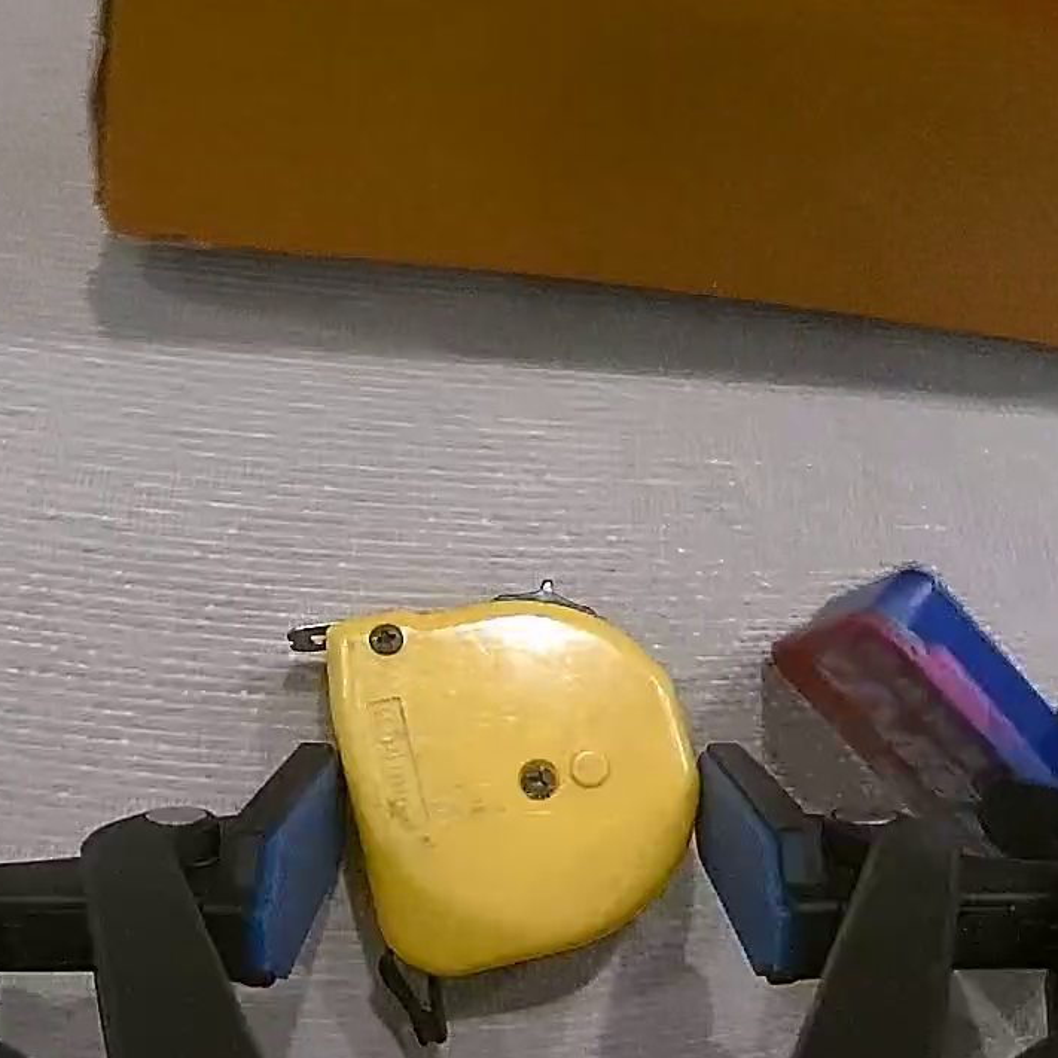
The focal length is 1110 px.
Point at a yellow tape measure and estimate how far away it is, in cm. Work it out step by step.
Pixel: (511, 790)
Edge pixels: (471, 605), (564, 953)
Size in the image = √((564 - 471)² + (953 - 605)²) = 360 px
True size ≈ 4.7 cm
Depth = focal length × true size / size in the image = 1110 × 4.7 / 360 = 14.5 cm
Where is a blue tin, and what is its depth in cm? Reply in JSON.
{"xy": [901, 703], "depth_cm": 16.4}
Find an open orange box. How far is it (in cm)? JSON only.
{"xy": [676, 5], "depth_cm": 16.5}
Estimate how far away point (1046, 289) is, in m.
0.232
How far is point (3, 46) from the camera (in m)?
0.215
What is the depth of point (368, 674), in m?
0.140
